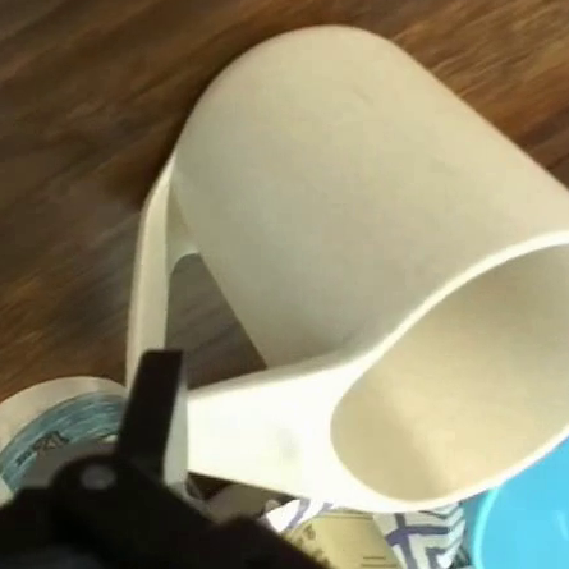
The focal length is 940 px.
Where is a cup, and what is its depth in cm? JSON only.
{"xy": [440, 294], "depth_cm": 18.8}
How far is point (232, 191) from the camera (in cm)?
23.6
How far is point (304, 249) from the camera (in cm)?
21.2
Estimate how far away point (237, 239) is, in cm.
23.2
